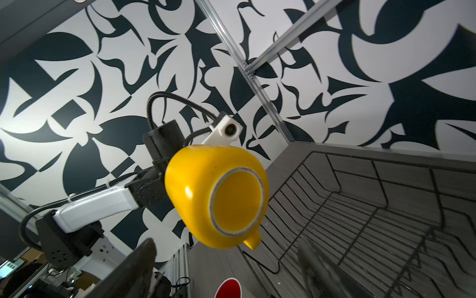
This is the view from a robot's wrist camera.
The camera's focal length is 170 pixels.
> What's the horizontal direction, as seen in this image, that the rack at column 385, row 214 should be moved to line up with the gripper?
Left.
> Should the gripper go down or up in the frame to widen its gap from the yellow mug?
Down.
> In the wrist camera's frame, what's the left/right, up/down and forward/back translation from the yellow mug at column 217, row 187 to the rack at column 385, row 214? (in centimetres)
Right: 35.5 cm / down: 10.6 cm / forward: 24.4 cm.
